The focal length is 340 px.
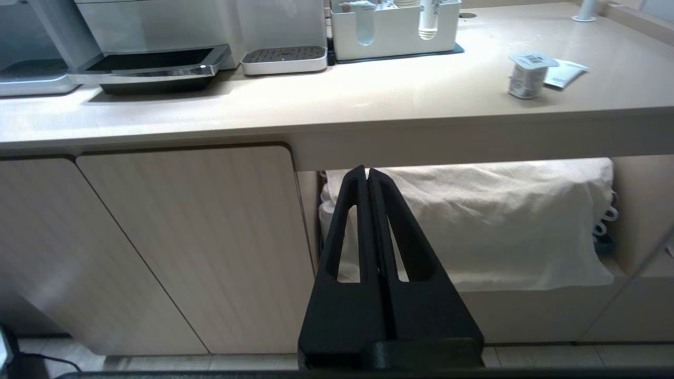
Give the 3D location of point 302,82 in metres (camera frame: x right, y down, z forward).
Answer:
(-0.074, -0.236, 0.719)

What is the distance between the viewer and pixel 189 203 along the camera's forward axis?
2.278ft

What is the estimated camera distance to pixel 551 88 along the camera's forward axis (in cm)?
62.8

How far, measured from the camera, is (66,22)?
728mm

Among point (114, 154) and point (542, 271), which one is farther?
point (542, 271)

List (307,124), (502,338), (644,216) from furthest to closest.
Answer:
1. (502,338)
2. (644,216)
3. (307,124)

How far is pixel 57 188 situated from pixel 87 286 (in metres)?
0.368

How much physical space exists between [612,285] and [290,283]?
0.852 metres

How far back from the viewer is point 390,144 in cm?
60.6

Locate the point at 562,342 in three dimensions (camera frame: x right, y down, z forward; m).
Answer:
(0.756, 0.499, 1.145)

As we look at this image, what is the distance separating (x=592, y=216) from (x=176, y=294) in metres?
1.097

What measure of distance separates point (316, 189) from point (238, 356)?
721mm

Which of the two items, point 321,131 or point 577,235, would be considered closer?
point 321,131

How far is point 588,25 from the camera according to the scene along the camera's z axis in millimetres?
875

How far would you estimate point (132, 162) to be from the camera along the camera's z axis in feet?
2.062

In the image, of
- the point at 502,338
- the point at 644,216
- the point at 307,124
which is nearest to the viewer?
the point at 307,124

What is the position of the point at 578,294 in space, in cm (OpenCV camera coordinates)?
(65.9, 27.3, 93.1)

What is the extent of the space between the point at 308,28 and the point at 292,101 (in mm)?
235

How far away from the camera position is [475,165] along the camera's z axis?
90.7 centimetres

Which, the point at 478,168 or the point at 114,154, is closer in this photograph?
the point at 114,154

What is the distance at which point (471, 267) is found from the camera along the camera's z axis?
91.5 cm

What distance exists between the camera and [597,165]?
86.6 centimetres

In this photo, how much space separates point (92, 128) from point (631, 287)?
1319 mm
